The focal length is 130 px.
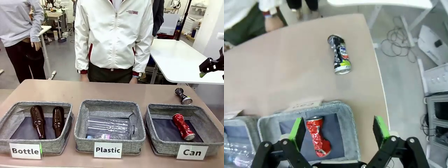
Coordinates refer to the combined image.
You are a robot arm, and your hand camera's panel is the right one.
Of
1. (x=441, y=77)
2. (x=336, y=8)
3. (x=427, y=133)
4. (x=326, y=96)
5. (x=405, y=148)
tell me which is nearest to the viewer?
(x=405, y=148)

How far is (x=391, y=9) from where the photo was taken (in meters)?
1.374

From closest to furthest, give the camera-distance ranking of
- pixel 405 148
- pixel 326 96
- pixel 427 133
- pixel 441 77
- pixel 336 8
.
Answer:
pixel 405 148 < pixel 326 96 < pixel 441 77 < pixel 427 133 < pixel 336 8

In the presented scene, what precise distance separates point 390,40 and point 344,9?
70.7 centimetres

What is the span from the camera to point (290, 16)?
138.4cm

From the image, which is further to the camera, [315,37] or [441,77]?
[441,77]

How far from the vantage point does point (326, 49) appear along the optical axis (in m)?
0.431

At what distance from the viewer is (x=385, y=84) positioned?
50.65 inches

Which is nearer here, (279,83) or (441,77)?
(279,83)

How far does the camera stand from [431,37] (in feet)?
4.108

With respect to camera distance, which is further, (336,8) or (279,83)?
(336,8)

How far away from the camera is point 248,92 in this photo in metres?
0.423

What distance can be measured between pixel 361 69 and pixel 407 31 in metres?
1.361

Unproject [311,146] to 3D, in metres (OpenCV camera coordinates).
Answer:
(-0.085, 0.206, 0.396)

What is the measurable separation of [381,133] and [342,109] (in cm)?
26.8

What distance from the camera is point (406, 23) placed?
1342 millimetres

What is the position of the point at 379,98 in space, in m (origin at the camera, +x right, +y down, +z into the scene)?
(0.148, 0.041, 0.415)

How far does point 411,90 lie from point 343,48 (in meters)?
1.213

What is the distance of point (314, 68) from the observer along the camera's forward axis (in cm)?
42.6

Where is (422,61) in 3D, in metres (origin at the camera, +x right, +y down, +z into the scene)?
(1.067, -0.308, 1.301)

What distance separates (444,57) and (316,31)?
172.7cm

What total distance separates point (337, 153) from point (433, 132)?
1323 millimetres

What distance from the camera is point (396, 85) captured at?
1282 mm
